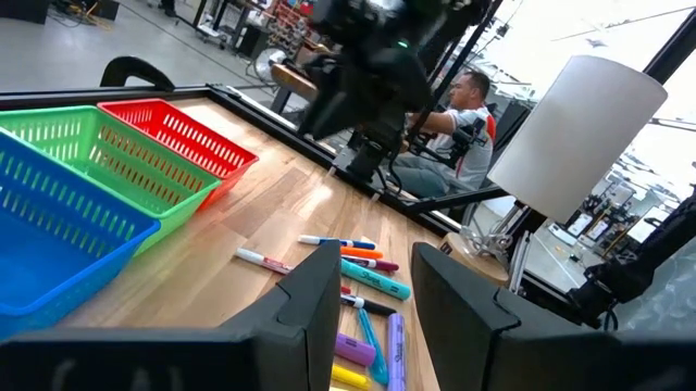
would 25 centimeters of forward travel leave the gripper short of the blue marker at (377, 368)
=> no
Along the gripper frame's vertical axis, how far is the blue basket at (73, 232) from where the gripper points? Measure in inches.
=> The up/down move of the end effector in its own frame that lines it up with the blue basket at (73, 232) is 2.4 inches down.
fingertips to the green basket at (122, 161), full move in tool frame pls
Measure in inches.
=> Using the gripper's own axes, the move from the fingertips to the green basket at (122, 161) is 9.8 inches to the left, 1.3 inches down and 10.2 inches forward.
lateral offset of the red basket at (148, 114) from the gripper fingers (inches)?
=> 10.5 inches to the left to line up with the red basket at (148, 114).
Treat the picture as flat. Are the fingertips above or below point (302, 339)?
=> In the picture, the fingertips are above point (302, 339).
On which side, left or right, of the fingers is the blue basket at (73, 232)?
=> Left!
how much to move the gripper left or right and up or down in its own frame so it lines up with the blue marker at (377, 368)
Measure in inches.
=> In the gripper's frame, pointing the fingers straight at the blue marker at (377, 368) calls for a shift of 0.6 inches to the right and 8.1 inches down.
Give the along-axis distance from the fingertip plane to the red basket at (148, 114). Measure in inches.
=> Around 14.0 inches to go.
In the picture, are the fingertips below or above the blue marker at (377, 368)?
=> The fingertips appear above the blue marker at (377, 368) in the picture.
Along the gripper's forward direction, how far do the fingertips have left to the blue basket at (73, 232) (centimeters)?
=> About 14.6 centimeters.
